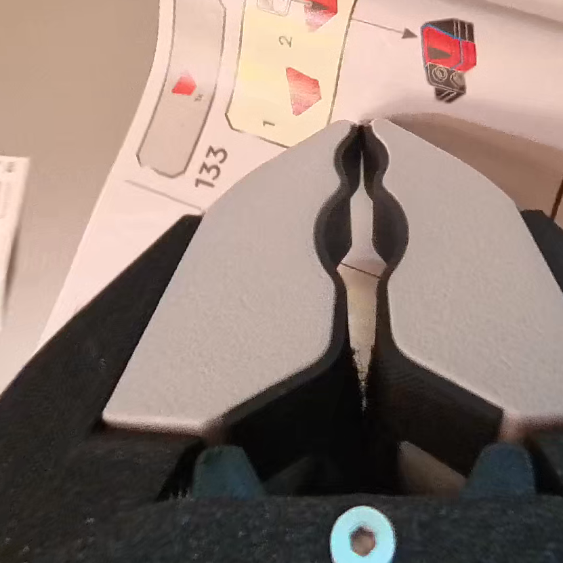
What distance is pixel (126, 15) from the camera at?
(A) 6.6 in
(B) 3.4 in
(A) 6.6 in
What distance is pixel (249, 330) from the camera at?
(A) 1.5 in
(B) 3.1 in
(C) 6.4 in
(B) 3.1 in
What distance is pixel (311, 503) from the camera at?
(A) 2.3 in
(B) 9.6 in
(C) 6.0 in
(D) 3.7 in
(A) 2.3 in
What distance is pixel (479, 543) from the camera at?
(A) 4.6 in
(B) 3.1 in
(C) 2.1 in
(C) 2.1 in
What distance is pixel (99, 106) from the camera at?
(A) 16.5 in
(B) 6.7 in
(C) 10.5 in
(B) 6.7 in
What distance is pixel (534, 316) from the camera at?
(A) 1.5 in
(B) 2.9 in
(B) 2.9 in
